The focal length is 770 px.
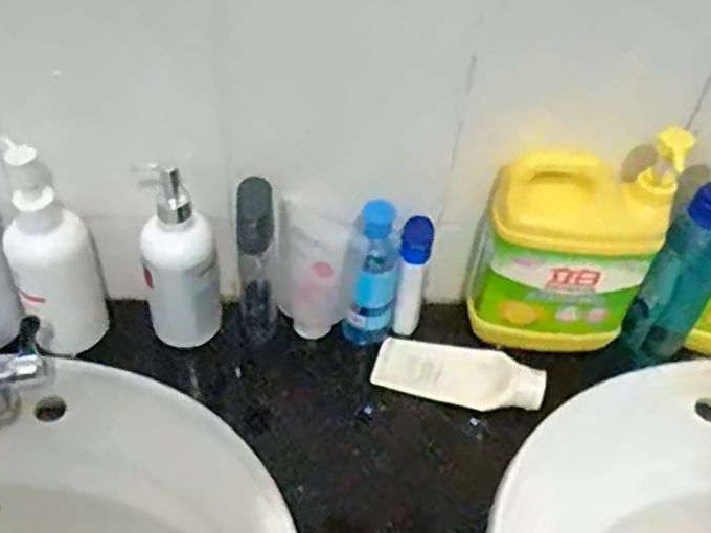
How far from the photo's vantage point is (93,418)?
67.1 cm

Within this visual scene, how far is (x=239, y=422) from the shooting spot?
2.515 feet

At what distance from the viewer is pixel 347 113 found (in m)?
0.675

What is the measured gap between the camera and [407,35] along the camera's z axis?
0.625m

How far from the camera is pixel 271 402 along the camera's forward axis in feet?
2.517

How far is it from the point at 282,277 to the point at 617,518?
361 mm

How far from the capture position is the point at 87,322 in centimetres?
74.9

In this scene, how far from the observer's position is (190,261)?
0.675 m

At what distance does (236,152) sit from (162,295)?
0.151m

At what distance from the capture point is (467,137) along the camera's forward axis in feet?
2.201

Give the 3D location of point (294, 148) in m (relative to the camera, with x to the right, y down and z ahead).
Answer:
(-0.056, -0.108, 0.706)

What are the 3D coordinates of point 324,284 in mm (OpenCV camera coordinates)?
(-29, 17, 730)

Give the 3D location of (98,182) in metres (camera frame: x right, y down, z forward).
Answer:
(-0.246, -0.081, 0.726)

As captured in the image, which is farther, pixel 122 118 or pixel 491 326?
pixel 491 326

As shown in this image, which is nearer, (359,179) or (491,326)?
(359,179)

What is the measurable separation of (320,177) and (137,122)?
17.4 centimetres

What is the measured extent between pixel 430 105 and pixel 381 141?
0.054 meters

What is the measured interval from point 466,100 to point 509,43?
5.5 cm

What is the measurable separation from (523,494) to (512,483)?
0.013 m

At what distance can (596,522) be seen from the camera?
0.652 metres
